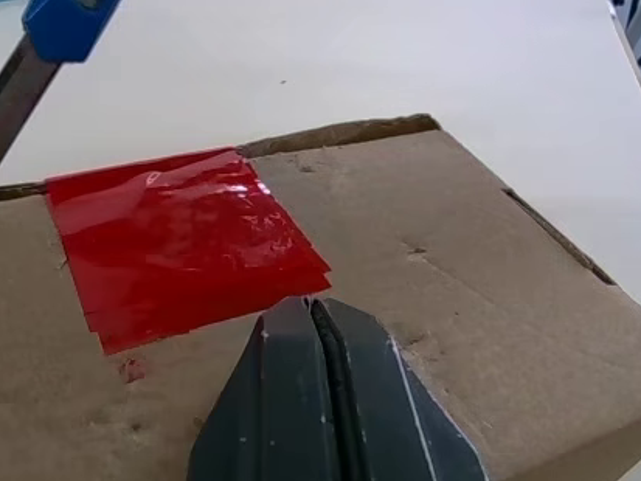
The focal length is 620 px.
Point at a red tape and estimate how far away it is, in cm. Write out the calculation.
Position in the image: (179, 244)
Edge pixels: (70, 270), (282, 208)
Span in pixels = √((282 - 70)² + (270 - 208)²) = 221 px
Actual span ≈ 4.6 cm
Depth = focal length · actual span / span in pixels = 620 · 4.6 / 221 = 12.9 cm
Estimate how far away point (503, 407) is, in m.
0.101
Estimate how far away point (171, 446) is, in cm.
9.1
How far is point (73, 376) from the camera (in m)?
0.100
